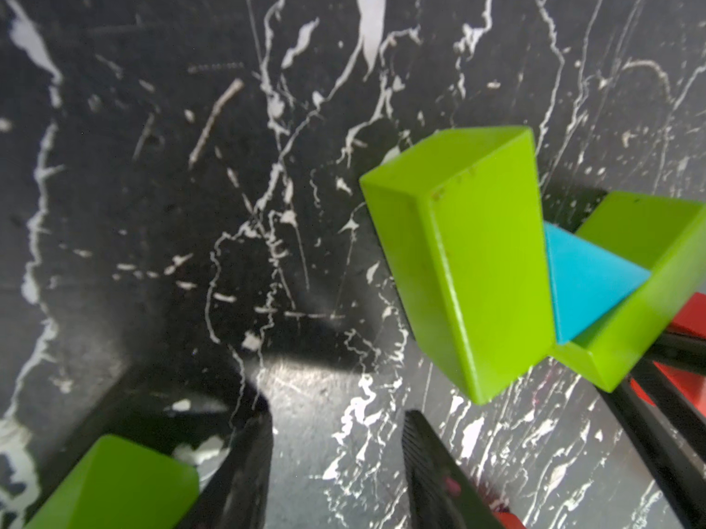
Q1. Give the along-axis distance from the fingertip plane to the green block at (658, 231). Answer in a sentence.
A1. Ignoring sideways offset, the green block at (658, 231) is ahead of the fingertips along the gripper's pointing direction by 0.028m.

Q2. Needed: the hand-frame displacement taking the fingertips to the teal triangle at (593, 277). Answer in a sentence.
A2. In the end effector's own frame, reaching the teal triangle at (593, 277) takes a move of 0.069m to the right, 0.044m up and 0.011m forward.

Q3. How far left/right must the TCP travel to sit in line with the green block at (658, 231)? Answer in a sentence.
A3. Compared with the fingertips, the green block at (658, 231) sits off to the side by 0.100m to the right.

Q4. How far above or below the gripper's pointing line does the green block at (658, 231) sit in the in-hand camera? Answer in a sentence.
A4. Seen from the wrist camera, the green block at (658, 231) sits off the gripper axis vertically, at 0.049m up.

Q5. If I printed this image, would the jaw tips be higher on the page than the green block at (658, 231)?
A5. No.

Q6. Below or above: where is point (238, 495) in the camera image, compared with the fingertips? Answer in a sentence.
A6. Point (238, 495) appears below the fingertips in the camera image.

